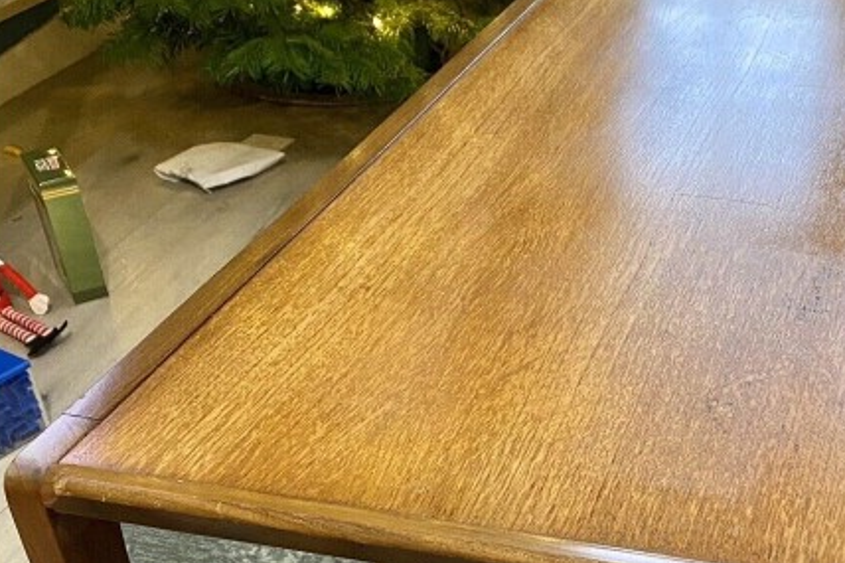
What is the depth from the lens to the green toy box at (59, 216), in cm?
190.4
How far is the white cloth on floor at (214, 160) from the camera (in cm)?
235.4
